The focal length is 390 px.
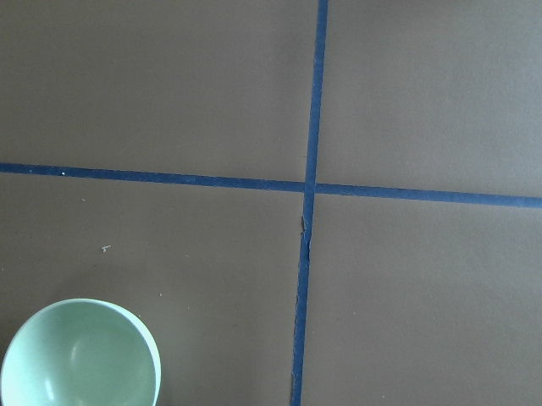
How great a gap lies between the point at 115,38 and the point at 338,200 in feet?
0.949

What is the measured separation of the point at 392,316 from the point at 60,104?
399mm

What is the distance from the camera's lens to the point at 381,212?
0.383 m

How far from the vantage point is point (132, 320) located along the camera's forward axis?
0.343 meters

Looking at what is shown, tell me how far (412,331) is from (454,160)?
0.170 meters

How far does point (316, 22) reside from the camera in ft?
1.325

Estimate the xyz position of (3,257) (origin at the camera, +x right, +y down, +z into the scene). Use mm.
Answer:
(-273, 57, 398)

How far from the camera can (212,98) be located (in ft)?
1.320

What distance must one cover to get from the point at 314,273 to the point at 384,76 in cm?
21.0

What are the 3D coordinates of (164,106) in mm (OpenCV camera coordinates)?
(-111, -98, 404)

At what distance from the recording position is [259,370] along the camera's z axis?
0.375 metres

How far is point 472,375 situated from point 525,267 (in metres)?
0.114

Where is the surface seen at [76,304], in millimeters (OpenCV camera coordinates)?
(-170, 90, 341)

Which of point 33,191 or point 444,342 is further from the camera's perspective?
point 33,191

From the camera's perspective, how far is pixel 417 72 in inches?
15.52

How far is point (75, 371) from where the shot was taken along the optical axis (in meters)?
0.374

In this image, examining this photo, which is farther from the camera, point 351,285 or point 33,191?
point 33,191

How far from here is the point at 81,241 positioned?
0.395 m

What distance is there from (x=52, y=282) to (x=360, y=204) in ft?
1.041

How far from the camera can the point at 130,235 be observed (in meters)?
0.393
